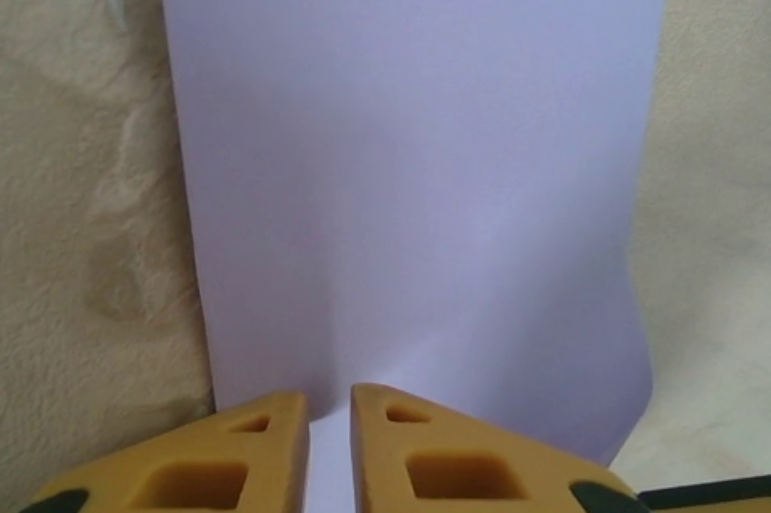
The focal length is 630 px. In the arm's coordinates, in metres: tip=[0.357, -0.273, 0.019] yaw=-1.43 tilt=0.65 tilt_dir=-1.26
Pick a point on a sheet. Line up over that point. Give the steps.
Sheet: pixel (420, 92)
Where the gripper would land: (318, 409)
Error right in the picture ≈ 0.016 m
Error up in the picture ≈ 0.046 m
Picture right, in the arm's axes = (cos(yaw), sin(yaw)) = (cos(-1.43), sin(-1.43)) = (0.140, -0.990)
Picture up, in the arm's axes = (-sin(yaw), cos(yaw)) = (0.990, 0.140)
Move = error right · picture right + error up · picture up = 0.016 · (0.140, -0.990) + 0.046 · (0.990, 0.140) = (0.048, -0.009) m
New position = tip + move = (0.357, -0.273) + (0.048, -0.009) = (0.405, -0.282) m
Distance to move = √(0.048² + (-0.009)²) = 0.049 m
Lined up already (within 0.02 m)? 0.049 ≥ 0.02, so no
